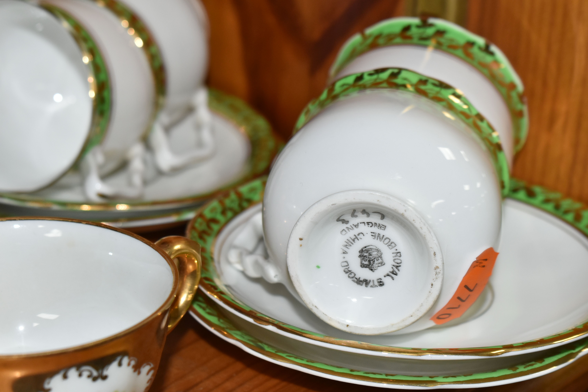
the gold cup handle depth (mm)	312
